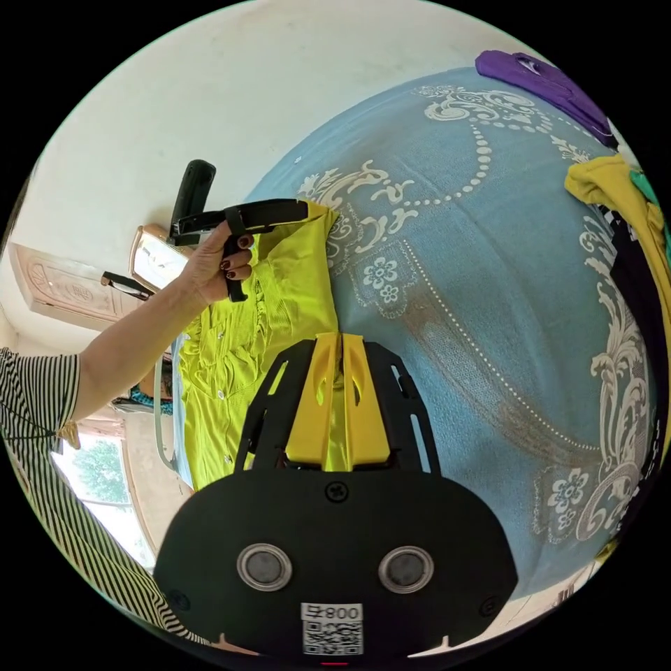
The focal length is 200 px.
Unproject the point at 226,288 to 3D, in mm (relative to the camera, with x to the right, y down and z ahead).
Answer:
(-142, -67, 229)

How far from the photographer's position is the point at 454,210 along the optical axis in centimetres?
14.0

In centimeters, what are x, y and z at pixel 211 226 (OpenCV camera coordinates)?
(-13.8, -12.6, 17.1)

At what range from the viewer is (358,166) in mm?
231

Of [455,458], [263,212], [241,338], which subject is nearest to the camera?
[455,458]

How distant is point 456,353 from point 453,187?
16.9cm

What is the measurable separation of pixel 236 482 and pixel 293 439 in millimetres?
25

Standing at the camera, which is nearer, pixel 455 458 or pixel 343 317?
pixel 455 458

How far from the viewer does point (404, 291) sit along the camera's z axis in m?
0.163

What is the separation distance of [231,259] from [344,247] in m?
0.136

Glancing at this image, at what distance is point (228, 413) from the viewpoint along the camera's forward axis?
31.3 cm

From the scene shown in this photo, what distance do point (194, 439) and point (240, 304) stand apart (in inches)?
16.13

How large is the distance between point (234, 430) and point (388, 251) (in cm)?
35.3

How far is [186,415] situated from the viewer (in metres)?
0.448

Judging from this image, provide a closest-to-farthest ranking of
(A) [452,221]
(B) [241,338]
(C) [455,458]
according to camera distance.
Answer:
1. (C) [455,458]
2. (A) [452,221]
3. (B) [241,338]

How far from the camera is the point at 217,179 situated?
441 millimetres

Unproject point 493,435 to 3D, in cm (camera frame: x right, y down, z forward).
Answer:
(10.9, 6.6, 9.8)

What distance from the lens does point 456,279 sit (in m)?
0.135

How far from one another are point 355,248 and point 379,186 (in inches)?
3.88

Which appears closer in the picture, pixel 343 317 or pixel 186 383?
pixel 343 317

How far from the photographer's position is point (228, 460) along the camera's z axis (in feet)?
0.923

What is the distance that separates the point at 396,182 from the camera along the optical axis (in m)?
0.187

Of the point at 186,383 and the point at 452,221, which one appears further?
the point at 186,383
